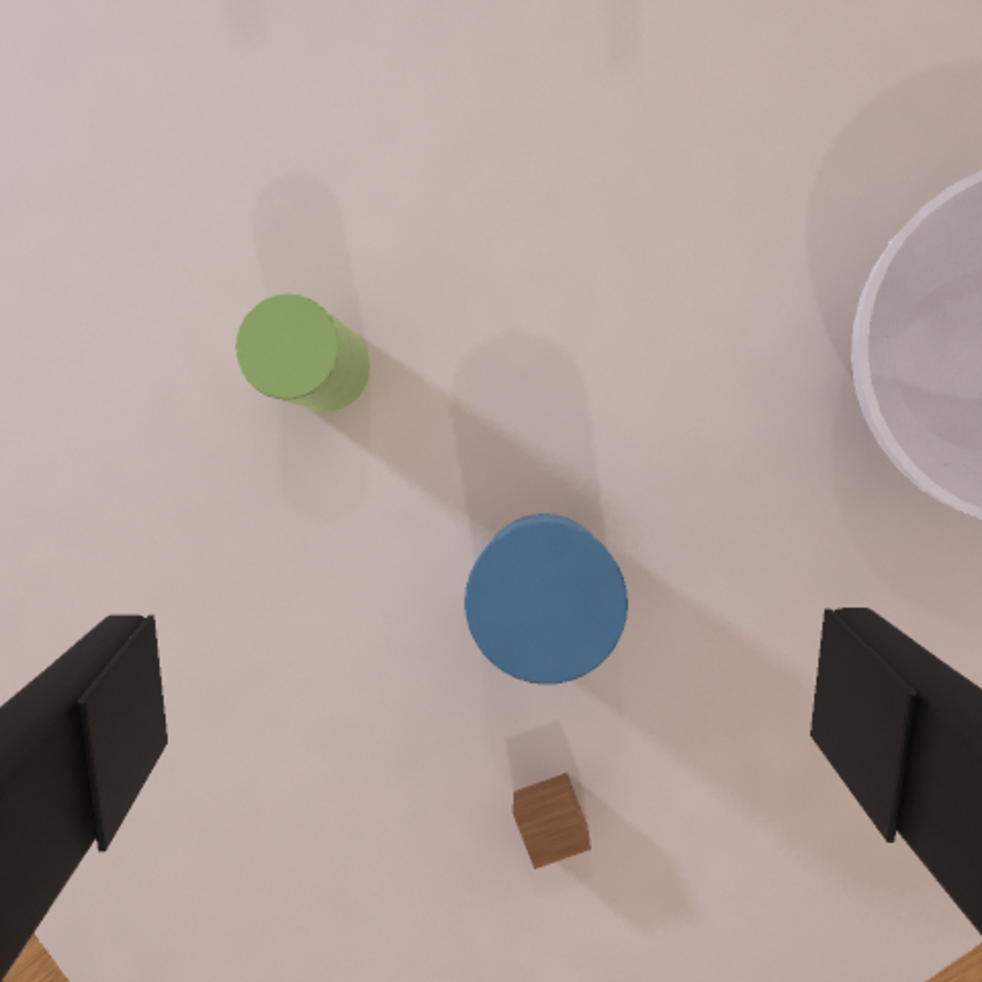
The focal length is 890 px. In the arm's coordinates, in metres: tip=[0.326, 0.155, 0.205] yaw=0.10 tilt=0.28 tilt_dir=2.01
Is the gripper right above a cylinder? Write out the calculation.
Cylinder: at (545, 600)
Going straight down, the gripper lands at: (512, 589)
Error right in the picture ≈ 0.010 m
Error up in the picture ≈ -0.003 m
Picture right, in the arm's axes = (cos(yaw), sin(yaw)) = (cos(0.10), sin(0.10)) = (0.995, 0.100)
Picture up, in the arm's axes = (-sin(yaw), cos(yaw)) = (-0.100, 0.995)
Move = error right × picture right + error up × picture up = 0.010 × (0.995, 0.100) + (-0.003) × (-0.100, 0.995) = (0.010, -0.002) m
New position = tip + move = (0.326, 0.155) + (0.010, -0.002) = (0.336, 0.153) m
Distance to move = √(0.010² + (-0.002)²) = 0.010 m
Lined up (within 0.02 m)? 0.010 < 0.02, so yes
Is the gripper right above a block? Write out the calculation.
Block: at (551, 821)
Going straight down, the gripper lands at: (512, 589)
Error right in the picture ≈ 0.012 m
Error up in the picture ≈ -0.086 m
Picture right, in the arm's axes = (cos(yaw), sin(yaw)) = (cos(0.10), sin(0.10)) = (0.995, 0.100)
Picture up, in the arm's axes = (-sin(yaw), cos(yaw)) = (-0.100, 0.995)
Move = error right × picture right + error up × picture up = 0.012 × (0.995, 0.100) + (-0.086) × (-0.100, 0.995) = (0.021, -0.084) m
New position = tip + move = (0.326, 0.155) + (0.021, -0.084) = (0.347, 0.071) m
Distance to move = √(0.021² + (-0.084)²) = 0.087 m
Lined up (within 0.02 m)? 0.087 ≥ 0.02, so no
